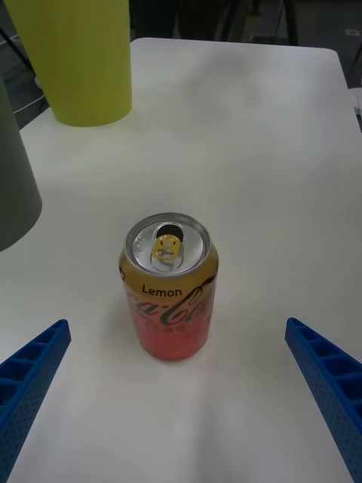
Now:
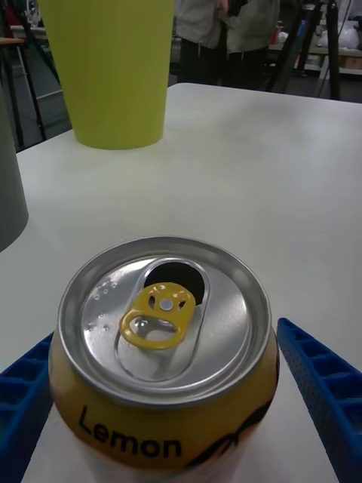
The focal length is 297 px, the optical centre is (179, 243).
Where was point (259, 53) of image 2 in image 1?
out of view
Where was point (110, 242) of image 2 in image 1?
[110, 211]
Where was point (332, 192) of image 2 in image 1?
[277, 146]
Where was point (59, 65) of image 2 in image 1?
[32, 55]
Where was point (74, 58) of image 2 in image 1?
[45, 49]
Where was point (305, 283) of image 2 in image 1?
[253, 222]
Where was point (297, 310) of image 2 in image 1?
[247, 242]
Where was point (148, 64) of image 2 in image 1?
[112, 47]
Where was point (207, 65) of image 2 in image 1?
[162, 4]
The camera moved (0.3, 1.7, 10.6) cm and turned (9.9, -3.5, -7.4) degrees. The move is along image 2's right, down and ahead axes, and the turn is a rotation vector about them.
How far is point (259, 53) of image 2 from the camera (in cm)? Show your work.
Same point in image 1: out of view, so can't triangulate
Depth ≈ 154.6 cm
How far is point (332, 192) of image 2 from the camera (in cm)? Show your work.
Same point in image 1: (277, 146)
Lens distortion: small
Corrected for the turn = (277, 146) rotated by (-9.9, 3.5, 7.4) degrees = (302, 213)
Shift in x = 302 - 332 = -30 px
Pixels from centre = 302 - 179 = 123 px
Depth = (focal length * move right - pixels from centre * move ahead) / shift = (297 * 0.3 - 123 * 10.6) / (-30) = (89.1 - 1303.8) / (-30) = -1214.7 / (-30) = 40.5 cm
